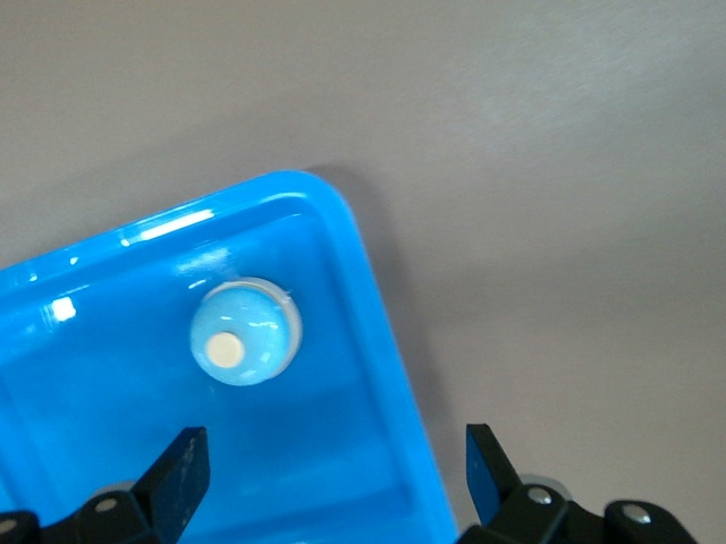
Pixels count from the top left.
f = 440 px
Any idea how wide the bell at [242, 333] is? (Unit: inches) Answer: 2.4 inches
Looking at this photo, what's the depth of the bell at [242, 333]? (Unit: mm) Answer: 236 millimeters
